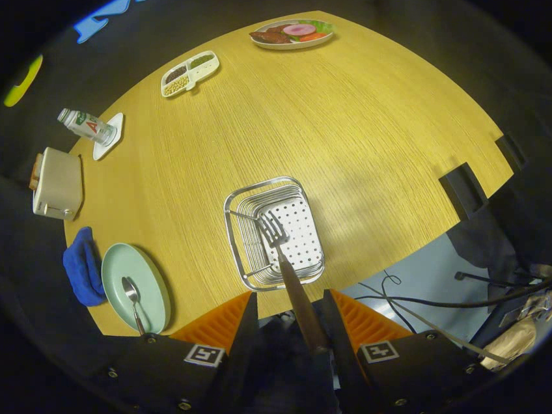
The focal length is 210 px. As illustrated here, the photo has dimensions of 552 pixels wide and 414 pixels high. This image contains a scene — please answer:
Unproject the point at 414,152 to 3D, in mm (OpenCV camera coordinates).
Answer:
(198, -92, 252)

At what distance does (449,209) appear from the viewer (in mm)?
226

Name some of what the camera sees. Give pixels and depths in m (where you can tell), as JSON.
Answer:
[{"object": "wire cutlery holder", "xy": [234, 198]}, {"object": "pale green plate", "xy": [117, 261], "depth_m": 0.328}, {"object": "divided snack dish", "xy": [189, 72], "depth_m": 0.403}, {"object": "fork", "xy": [273, 230], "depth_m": 0.274}, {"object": "toaster", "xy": [58, 183]}, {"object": "blue cloth", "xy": [82, 265]}]

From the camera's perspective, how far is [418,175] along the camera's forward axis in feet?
0.805

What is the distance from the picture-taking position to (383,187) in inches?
10.02

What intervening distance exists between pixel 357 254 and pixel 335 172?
12.5 centimetres

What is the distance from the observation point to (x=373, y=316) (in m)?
0.094

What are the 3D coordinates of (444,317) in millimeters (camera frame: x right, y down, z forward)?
(923, 701, 739)

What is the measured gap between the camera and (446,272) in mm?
791

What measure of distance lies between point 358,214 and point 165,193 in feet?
1.017

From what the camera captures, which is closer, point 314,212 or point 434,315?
point 314,212

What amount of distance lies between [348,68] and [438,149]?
0.246 meters

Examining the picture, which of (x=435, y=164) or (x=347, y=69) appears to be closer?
(x=435, y=164)

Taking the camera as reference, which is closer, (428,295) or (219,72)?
(219,72)

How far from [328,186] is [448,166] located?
0.637ft

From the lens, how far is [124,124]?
0.450 m

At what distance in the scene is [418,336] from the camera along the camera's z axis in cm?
6.0

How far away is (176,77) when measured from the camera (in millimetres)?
416
